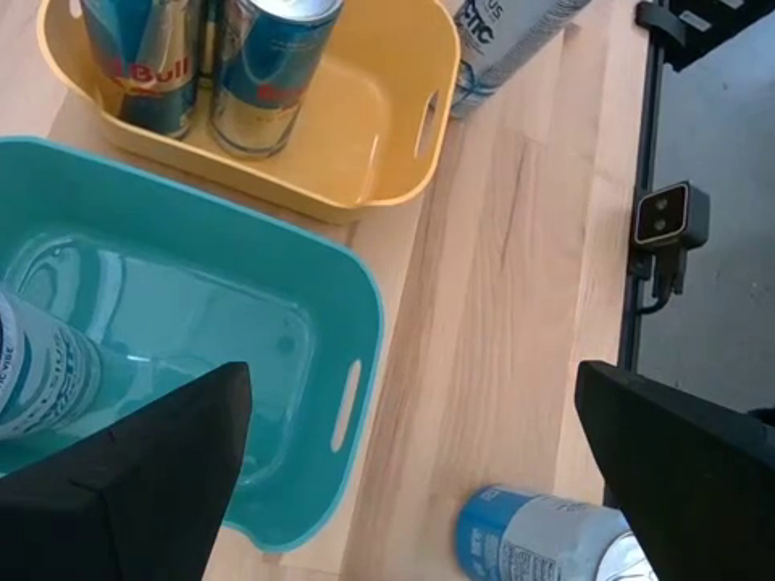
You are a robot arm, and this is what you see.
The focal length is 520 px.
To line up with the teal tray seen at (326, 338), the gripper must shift left.
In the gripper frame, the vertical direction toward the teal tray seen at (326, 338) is down.
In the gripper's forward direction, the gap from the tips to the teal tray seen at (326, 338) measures 7.4 inches.
